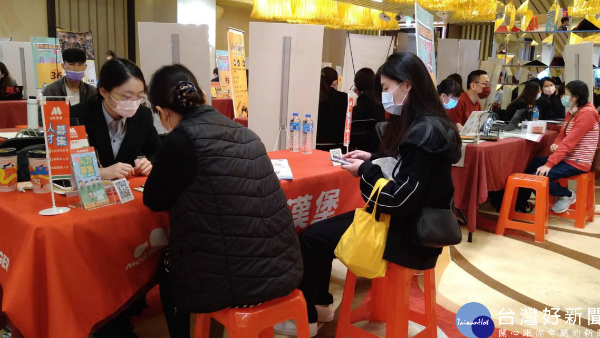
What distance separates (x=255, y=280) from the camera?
61.0 inches

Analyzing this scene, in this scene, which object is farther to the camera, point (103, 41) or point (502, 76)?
point (103, 41)

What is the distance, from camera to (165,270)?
1861 mm

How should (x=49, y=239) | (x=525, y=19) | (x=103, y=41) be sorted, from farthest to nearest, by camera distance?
1. (x=103, y=41)
2. (x=525, y=19)
3. (x=49, y=239)

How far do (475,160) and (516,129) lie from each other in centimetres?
160

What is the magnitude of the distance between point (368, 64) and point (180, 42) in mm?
3694

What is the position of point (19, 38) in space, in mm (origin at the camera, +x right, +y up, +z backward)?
(-5038, 2346, -8352)

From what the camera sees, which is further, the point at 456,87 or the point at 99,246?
the point at 456,87

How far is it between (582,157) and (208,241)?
13.0ft

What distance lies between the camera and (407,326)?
78.4 inches

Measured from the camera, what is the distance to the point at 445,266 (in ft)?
8.78

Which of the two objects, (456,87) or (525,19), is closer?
(456,87)

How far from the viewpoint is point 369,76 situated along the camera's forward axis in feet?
14.3

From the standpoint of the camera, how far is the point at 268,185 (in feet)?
5.38

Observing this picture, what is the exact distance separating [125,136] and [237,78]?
10.6 feet

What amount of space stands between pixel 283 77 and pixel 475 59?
5837 mm

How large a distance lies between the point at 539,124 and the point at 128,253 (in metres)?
4.31

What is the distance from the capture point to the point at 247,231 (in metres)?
1.55

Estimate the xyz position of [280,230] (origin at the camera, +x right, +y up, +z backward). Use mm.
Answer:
(-68, -218, -1641)

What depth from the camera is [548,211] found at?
4517 millimetres

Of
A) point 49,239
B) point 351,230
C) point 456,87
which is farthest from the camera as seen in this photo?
point 456,87

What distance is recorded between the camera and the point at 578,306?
2869 mm

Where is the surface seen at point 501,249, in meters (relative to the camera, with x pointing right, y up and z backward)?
(1.62, -0.65, -3.74)
